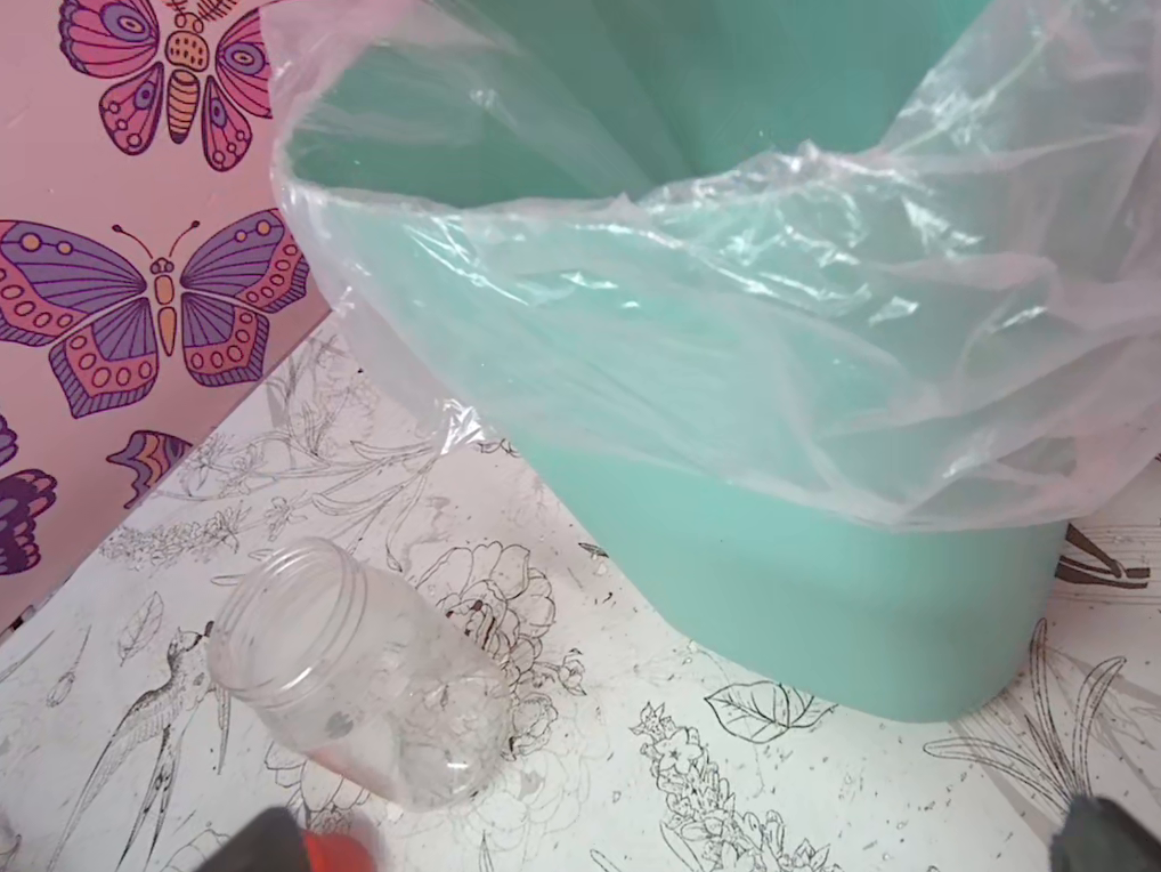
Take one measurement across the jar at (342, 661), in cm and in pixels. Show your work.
True size ~ 13.5 cm
Endpoints: (228, 601), (503, 747)
Size in pixels = sqrt((503 - 228)**2 + (747 - 601)**2) = 311 px
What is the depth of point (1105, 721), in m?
0.29
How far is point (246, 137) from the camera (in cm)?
68.5
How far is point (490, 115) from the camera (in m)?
0.26
